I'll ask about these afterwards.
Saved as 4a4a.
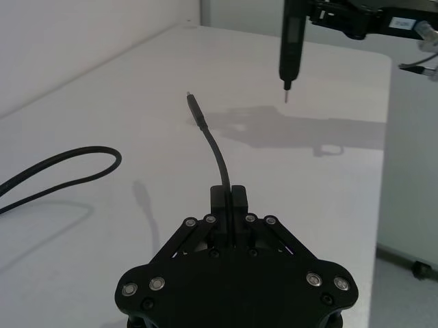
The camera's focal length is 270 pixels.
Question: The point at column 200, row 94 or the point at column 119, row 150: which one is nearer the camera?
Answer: That would be the point at column 119, row 150.

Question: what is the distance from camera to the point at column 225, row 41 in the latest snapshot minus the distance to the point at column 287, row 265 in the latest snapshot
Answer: Roughly 59.3 cm.

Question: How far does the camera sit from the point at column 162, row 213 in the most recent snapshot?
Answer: 30.9 cm, roughly.

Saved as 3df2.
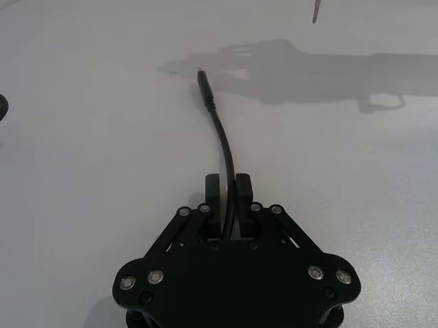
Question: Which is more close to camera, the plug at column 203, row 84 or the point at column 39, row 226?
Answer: The point at column 39, row 226 is the nearer one.

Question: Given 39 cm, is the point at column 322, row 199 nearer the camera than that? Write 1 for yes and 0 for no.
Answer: 1

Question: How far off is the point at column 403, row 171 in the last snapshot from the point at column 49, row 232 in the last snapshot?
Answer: I get 24.0 cm.

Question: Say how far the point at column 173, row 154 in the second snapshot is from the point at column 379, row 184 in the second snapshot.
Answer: That's roughly 14.5 cm.

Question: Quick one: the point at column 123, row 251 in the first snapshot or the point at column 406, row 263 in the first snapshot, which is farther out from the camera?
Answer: The farther one is the point at column 406, row 263 in the first snapshot.

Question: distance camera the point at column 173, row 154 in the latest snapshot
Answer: Depth: 20.2 cm.

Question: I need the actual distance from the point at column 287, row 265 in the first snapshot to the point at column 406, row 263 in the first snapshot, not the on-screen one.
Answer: It comes to 124.1 cm.

